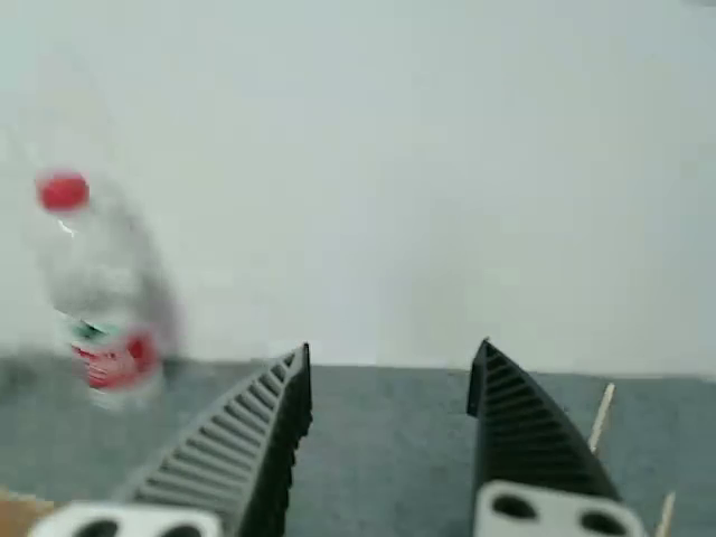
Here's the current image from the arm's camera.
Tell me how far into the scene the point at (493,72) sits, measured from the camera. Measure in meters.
I'd estimate 0.361 meters.
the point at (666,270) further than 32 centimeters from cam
yes
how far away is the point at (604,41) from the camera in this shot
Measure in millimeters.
I'd estimate 340 millimeters.
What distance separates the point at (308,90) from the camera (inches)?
Approximately 14.8 inches.
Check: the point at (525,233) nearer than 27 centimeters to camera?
no
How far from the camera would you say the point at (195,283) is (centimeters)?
49.4 centimeters, roughly.
